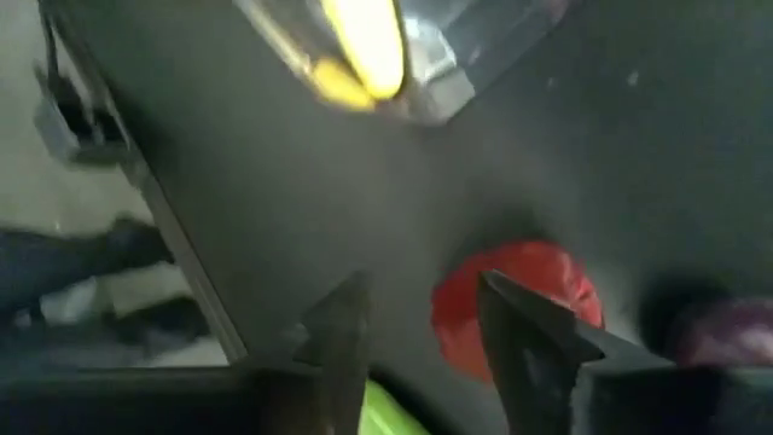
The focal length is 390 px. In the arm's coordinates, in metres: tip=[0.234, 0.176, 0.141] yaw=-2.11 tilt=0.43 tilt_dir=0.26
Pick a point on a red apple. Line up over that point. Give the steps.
Red apple: at (528, 268)
Spot straight below the gripper: (487, 234)
Error right in the image ~ 0.025 m
Error up in the image ~ -0.009 m
Image right, in the arm's axes = (cos(yaw), sin(yaw)) = (cos(-2.11), sin(-2.11)) = (-0.513, -0.858)
Image up, in the arm's axes = (-sin(yaw), cos(yaw)) = (0.858, -0.513)
Move = error right * image right + error up * image up = 0.025 * (-0.513, -0.858) + (-0.009) * (0.858, -0.513) = (-0.021, -0.017) m
Target = tip + move = (0.234, 0.176) + (-0.021, -0.017) = (0.213, 0.159) m
Distance to move = sqrt((-0.021)**2 + (-0.017)**2) = 0.027 m
Lined up before moving (within 0.02 m)? 0.027 >= 0.02, so no
